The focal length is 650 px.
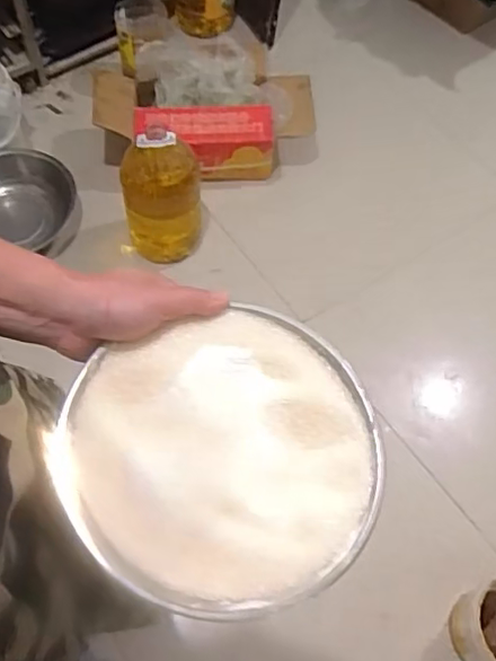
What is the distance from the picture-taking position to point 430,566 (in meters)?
1.476

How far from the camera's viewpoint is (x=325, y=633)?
138.5cm

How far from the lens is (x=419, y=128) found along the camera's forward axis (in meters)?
2.184

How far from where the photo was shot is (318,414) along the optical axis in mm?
479

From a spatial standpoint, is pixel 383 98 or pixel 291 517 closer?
pixel 291 517

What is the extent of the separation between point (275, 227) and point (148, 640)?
1.242m

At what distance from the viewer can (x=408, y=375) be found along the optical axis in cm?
171.1

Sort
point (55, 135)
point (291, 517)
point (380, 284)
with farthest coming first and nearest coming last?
point (55, 135) > point (380, 284) > point (291, 517)

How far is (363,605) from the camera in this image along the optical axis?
1.431 m

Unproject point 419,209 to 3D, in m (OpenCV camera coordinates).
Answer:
(0.514, -0.364, 2.006)

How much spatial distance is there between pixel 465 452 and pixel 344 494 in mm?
1281

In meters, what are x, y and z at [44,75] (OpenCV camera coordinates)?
(-0.701, -0.876, 2.201)

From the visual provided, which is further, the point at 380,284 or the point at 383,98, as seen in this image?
the point at 383,98

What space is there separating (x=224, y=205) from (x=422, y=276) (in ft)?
2.096

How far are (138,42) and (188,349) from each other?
1.854 meters

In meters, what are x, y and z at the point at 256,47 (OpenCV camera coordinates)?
(0.024, -0.947, 2.209)

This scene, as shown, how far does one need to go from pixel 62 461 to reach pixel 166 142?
3.986 feet

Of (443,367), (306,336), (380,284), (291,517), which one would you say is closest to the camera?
(291,517)

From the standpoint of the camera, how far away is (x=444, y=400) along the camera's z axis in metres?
1.678

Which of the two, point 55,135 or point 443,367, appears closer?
point 443,367

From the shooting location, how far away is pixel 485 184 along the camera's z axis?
2017 millimetres

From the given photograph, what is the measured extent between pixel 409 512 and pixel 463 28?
5.964ft

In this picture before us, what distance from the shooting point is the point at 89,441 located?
17.46 inches
